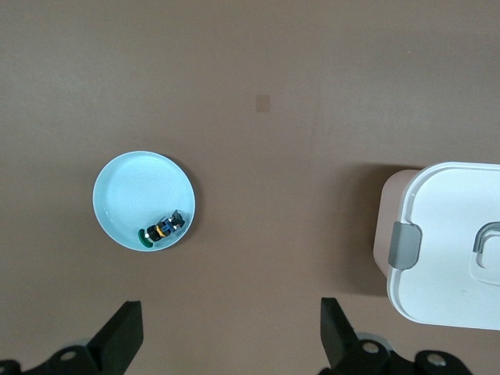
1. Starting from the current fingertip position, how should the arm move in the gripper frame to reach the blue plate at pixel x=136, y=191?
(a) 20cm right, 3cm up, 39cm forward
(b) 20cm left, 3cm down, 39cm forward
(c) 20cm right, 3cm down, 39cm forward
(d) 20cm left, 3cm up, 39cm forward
(d) 20cm left, 3cm up, 39cm forward
